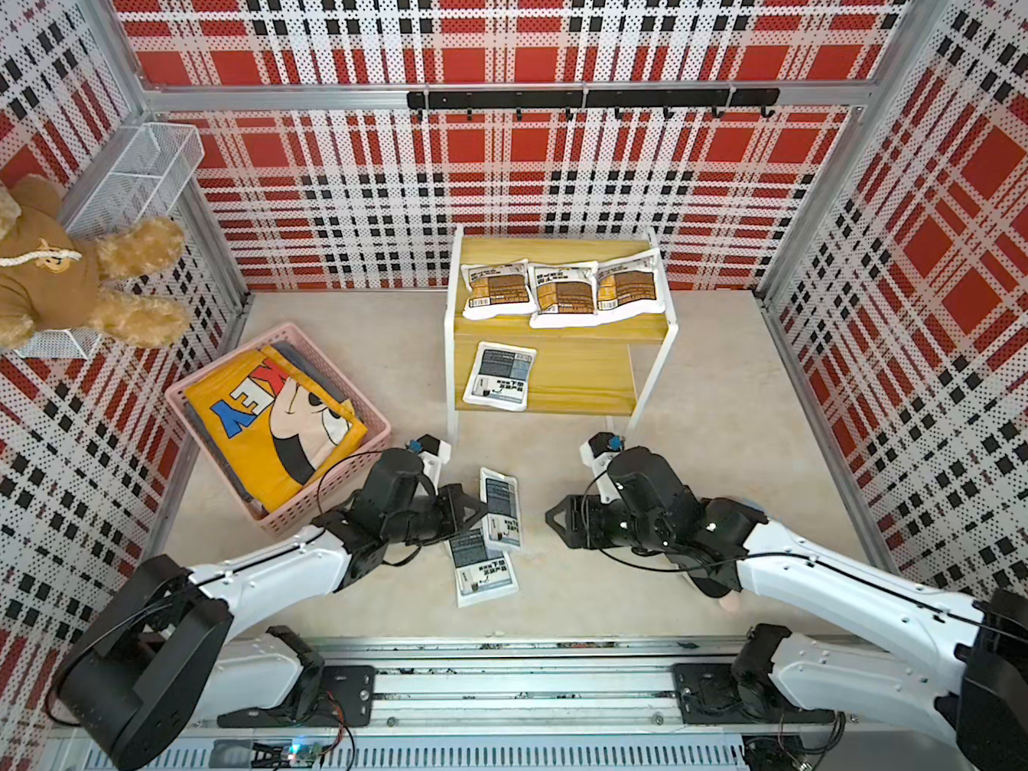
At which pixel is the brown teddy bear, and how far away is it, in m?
(15, 258), 0.556 m
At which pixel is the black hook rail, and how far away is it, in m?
(715, 99), 0.906 m
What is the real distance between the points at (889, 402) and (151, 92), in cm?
129.8
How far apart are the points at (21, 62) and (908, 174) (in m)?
1.257
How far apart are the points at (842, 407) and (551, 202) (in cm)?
67.3
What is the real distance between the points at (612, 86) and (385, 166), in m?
0.425
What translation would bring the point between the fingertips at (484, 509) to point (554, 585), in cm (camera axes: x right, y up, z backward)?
10.4, -10.8, 1.5
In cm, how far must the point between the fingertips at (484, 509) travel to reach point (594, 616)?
22.1
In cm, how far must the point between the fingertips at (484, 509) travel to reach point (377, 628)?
22.6
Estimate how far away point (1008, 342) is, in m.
0.715
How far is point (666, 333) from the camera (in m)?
0.710
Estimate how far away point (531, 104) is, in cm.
90.5
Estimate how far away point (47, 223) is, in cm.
60.8
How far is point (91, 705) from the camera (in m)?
0.417
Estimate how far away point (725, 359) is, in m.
1.122
